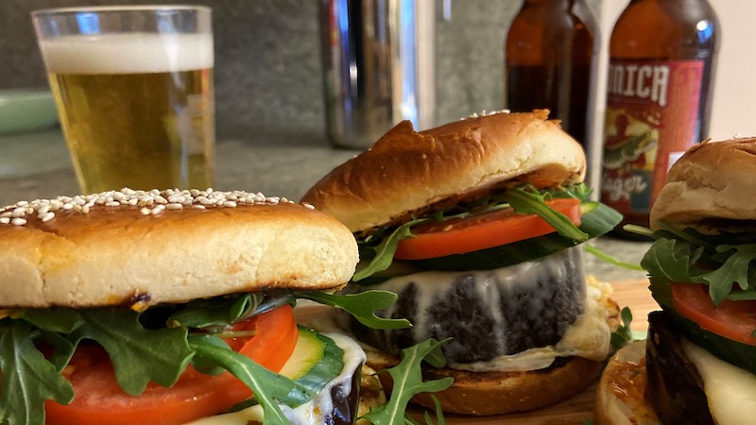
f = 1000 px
| grip width for the burger with sesame bun at 481,255 | 10.5 cm |
| the tomato slice at 481,232 measured length | 7.1 cm |
| the melted cheese at 508,279 max extent | 9.0 cm |
| the toasted brioche bun at 447,167 longest visible dimension | 10.6 cm |
| the toasted brioche bun at 447,167 range from camera | 37.4 cm |
